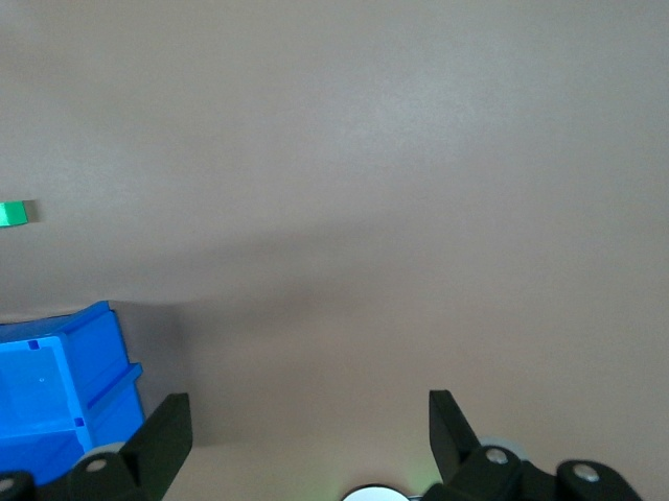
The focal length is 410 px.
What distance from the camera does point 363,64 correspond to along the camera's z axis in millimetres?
559

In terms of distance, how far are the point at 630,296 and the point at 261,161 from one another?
0.59 metres

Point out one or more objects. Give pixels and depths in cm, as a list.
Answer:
- green cube (17,214): 60.5 cm

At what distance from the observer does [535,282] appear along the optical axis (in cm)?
61.3

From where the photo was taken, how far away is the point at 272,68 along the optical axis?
56.6 centimetres

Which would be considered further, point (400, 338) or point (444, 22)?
point (400, 338)

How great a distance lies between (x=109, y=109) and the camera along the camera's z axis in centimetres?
59.0

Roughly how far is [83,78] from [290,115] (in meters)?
0.31

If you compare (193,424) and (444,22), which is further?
(193,424)

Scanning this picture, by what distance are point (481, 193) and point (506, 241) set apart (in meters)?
0.08

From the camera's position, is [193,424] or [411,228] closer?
[411,228]

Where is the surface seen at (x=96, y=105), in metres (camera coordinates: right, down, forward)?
(-0.354, -0.216, 0.590)

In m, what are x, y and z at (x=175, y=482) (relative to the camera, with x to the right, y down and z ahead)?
(-0.294, 0.419, 0.726)

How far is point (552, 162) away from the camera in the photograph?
0.57 metres

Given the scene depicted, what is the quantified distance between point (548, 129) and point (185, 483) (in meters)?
0.84

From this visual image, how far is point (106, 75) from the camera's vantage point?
58.0cm

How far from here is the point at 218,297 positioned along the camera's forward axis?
2.116 ft

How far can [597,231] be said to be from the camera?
0.59 metres
